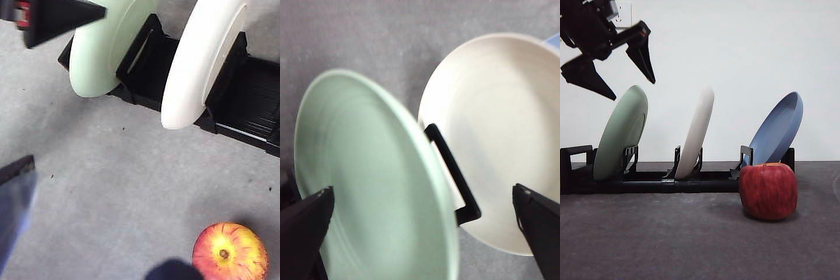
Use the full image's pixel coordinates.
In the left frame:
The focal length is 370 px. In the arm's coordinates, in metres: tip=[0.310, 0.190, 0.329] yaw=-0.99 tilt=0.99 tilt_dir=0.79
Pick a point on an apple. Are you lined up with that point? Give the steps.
Apple: at (231, 257)
Where the gripper would land, going straight down: (249, 272)
Error right in the image ≈ -0.015 m
Error up in the image ≈ 0.013 m
Image right, in the arm's axes = (cos(yaw), sin(yaw)) = (cos(-0.99), sin(-0.99)) = (0.549, -0.836)
Image up, in the arm's axes = (-sin(yaw), cos(yaw)) = (0.836, 0.549)
Move = error right × image right + error up × image up = -0.015 × (0.549, -0.836) + 0.013 × (0.836, 0.549) = (0.003, 0.020) m
New position = tip + move = (0.310, 0.190) + (0.003, 0.020) = (0.313, 0.210) m
Distance to move = √(0.003² + 0.020²) = 0.02022 m
Lined up (within 0.02 m)? 0.02022 ≥ 0.02, so no
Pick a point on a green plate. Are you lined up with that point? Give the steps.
Green plate: at (116, 22)
Where the gripper would land, going straight down: (249, 272)
Error right in the image ≈ -0.109 m
Error up in the image ≈ 0.248 m
Image right, in the arm's axes = (cos(yaw), sin(yaw)) = (cos(-0.99), sin(-0.99)) = (0.549, -0.836)
Image up, in the arm's axes = (-sin(yaw), cos(yaw)) = (0.836, 0.549)
Move = error right × image right + error up × image up = -0.109 × (0.549, -0.836) + 0.248 × (0.836, 0.549) = (0.147, 0.227) m
New position = tip + move = (0.310, 0.190) + (0.147, 0.227) = (0.457, 0.417) m
Distance to move = √(0.147² + 0.227²) = 0.270 m
Lined up (within 0.02 m)? 0.270 ≥ 0.02, so no
